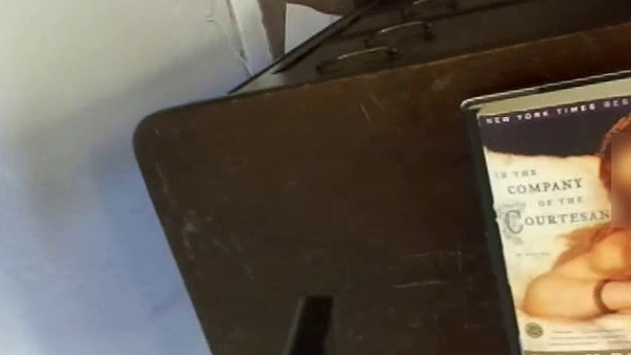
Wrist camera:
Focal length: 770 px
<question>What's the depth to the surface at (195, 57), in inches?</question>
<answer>roughly 49.4 in</answer>
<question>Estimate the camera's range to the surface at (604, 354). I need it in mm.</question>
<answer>roughly 519 mm</answer>
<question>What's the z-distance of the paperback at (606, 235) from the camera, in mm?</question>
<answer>roughly 483 mm</answer>
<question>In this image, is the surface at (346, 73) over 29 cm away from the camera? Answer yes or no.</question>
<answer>yes</answer>
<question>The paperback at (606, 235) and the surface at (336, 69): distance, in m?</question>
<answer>roughly 0.259 m</answer>
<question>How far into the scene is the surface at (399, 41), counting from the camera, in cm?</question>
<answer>roughly 78.1 cm</answer>
